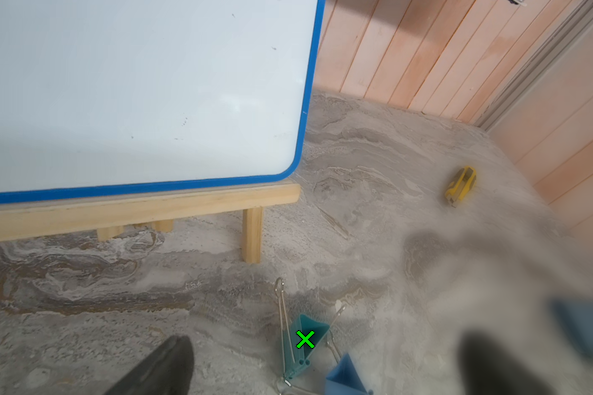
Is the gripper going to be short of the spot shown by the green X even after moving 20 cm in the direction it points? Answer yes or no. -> No.
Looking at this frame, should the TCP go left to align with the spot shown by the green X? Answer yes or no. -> Yes.
